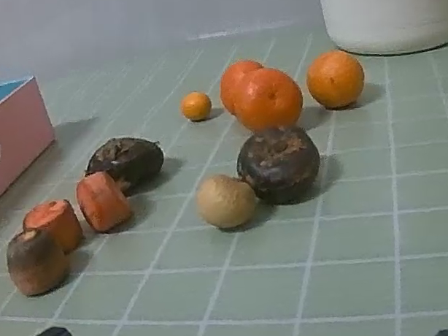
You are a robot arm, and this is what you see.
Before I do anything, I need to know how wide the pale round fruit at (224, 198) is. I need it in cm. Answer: 2.8 cm.
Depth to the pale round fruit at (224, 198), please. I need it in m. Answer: 0.245 m.
